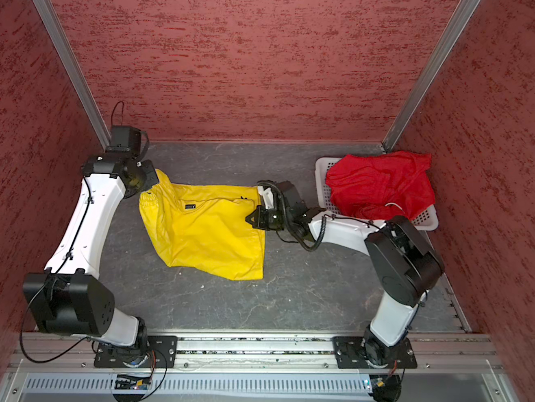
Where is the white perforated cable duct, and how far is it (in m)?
(35, 385), 0.709 m
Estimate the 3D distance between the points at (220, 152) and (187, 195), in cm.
24.5
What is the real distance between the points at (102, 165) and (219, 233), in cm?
51.8
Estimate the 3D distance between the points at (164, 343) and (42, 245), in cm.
45.2
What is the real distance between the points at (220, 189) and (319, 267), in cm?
42.2
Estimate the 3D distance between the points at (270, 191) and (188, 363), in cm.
48.1
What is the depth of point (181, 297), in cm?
84.7
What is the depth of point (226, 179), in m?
1.12
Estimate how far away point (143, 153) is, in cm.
68.6
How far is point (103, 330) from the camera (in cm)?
45.3
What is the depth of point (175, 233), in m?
0.96
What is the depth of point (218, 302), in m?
0.84
